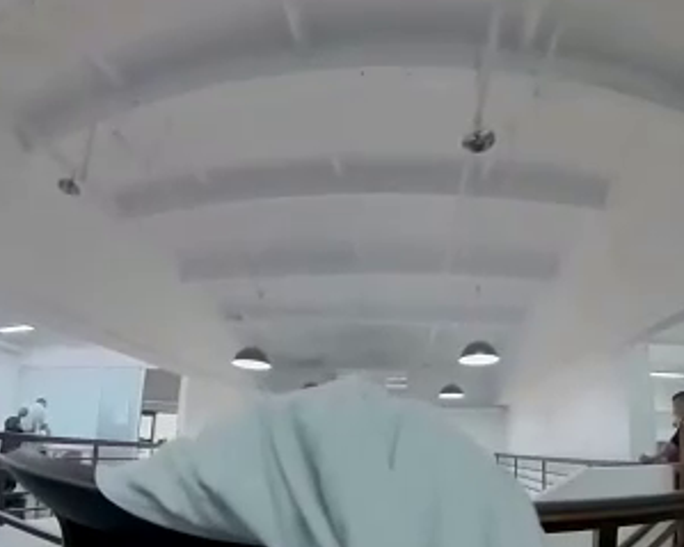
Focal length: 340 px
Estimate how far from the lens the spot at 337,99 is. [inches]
Somewhere near 122.0 inches.

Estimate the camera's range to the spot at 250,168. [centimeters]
The depth is 394.4 centimeters.

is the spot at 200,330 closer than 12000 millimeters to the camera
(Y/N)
Y

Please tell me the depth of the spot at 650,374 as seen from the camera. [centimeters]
299.1 centimeters.

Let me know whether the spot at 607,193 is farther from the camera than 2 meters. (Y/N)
Y

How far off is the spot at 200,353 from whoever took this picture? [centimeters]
Roughly 654.5 centimeters.

